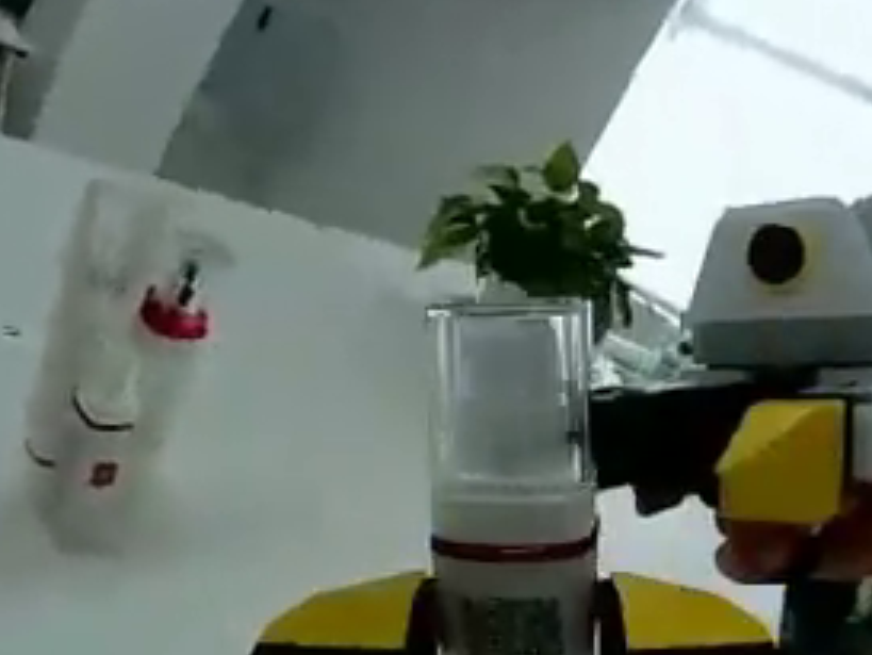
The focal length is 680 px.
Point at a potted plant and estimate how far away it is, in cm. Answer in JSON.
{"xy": [541, 234], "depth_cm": 108.2}
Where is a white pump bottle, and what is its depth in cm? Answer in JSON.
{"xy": [509, 563], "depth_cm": 9.8}
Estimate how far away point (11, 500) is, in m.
0.271
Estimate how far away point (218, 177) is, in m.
3.264
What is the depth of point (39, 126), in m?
2.052
